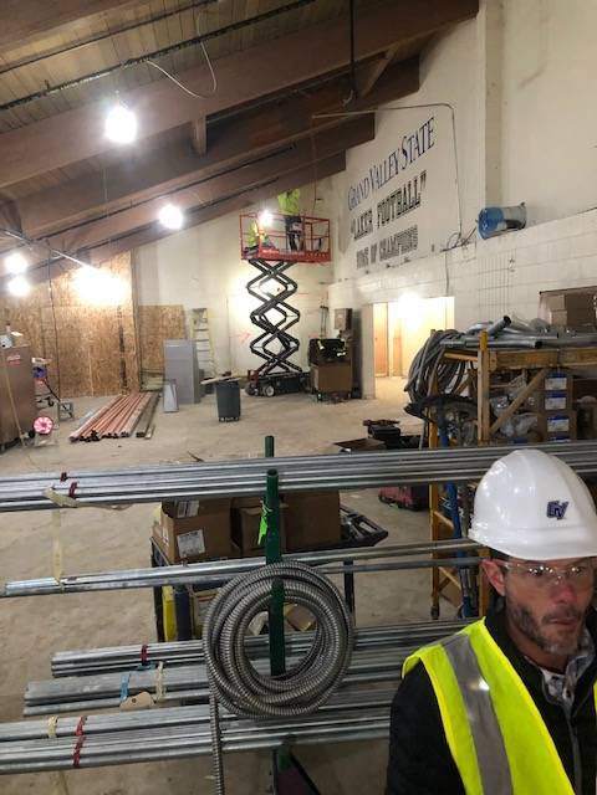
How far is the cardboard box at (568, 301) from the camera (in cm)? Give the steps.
Edges: (539, 303), (596, 300)
Actual size ≈ 41.9 cm
Size in pixels = √((596 − 539)² + (303 − 300)²) = 57 px
Focal length ≈ 530 px
Distance = focal length × actual size ÷ size in pixels = 530 × 41.9 ÷ 57 = 389.6 cm
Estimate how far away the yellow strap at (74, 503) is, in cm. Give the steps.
Edges: (43, 492), (127, 509)
Actual size ≈ 27.2 cm
Size in pixels = √((127 − 43)² + (509 − 492)²) = 86 px
Distance = focal length × actual size ÷ size in pixels = 530 × 27.2 ÷ 86 = 167.6 cm
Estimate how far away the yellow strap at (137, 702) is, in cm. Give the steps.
Edges: (120, 704), (155, 701)
Actual size ≈ 12.1 cm
Size in pixels = √((155 − 120)² + (704 − 701)²) = 35 px
Distance = focal length × actual size ÷ size in pixels = 530 × 12.1 ÷ 35 = 183.2 cm
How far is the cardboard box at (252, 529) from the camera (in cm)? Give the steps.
Edges: (250, 499), (250, 557)
Actual size ≈ 29.4 cm
Size in pixels = 557 − 499 = 58 px
Distance = focal length × actual size ÷ size in pixels = 530 × 29.4 ÷ 58 = 268.7 cm
